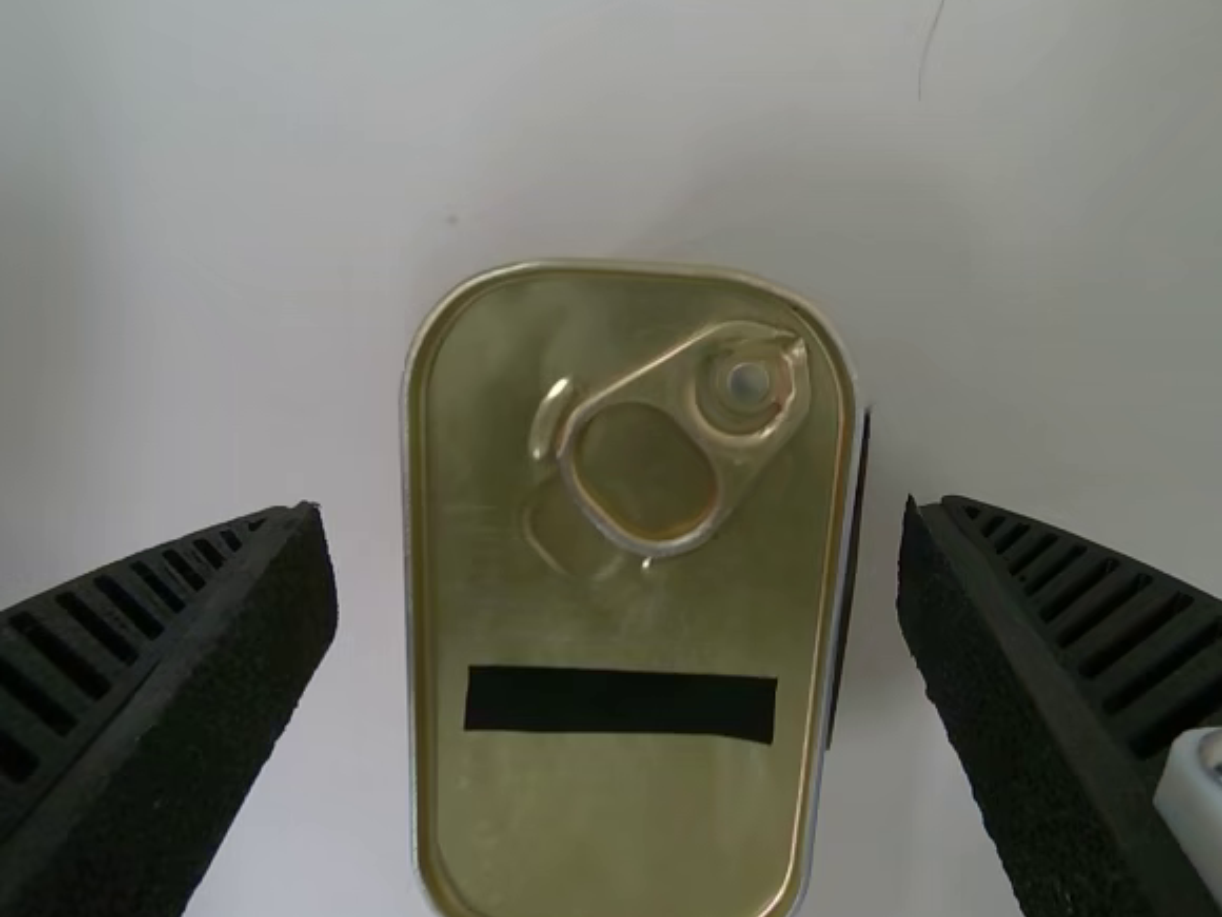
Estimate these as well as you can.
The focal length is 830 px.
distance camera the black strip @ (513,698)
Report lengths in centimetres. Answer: approximately 11.5 centimetres
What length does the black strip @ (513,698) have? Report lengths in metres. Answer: approximately 0.042 metres
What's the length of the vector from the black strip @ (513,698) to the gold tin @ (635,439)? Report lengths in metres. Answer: approximately 0.041 metres
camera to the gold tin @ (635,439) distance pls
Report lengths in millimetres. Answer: approximately 106 millimetres
